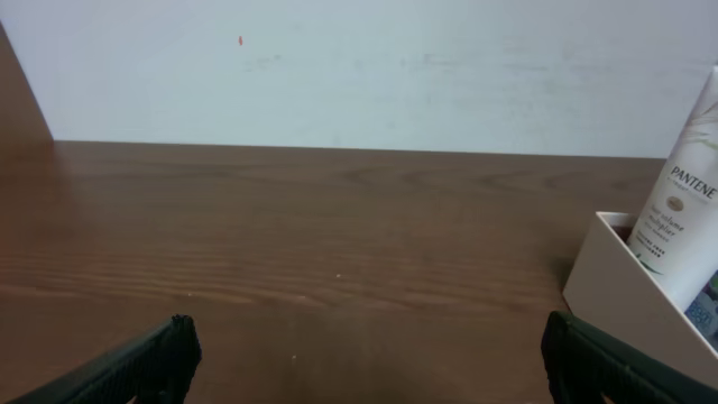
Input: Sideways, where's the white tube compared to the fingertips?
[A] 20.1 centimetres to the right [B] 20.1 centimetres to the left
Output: [A]
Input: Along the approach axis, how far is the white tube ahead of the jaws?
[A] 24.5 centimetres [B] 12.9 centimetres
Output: [B]
